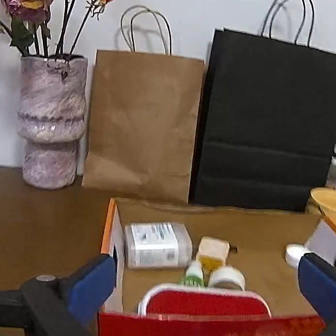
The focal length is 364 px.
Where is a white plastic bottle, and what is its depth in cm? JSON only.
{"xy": [156, 245], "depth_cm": 45.4}
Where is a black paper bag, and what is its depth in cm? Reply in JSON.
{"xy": [269, 127], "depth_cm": 64.8}
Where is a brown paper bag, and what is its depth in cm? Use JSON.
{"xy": [143, 127], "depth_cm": 66.2}
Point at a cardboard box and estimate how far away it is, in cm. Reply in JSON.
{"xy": [209, 332], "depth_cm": 30.7}
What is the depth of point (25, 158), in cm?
62.7
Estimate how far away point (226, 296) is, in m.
0.343
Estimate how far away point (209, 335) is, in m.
0.309
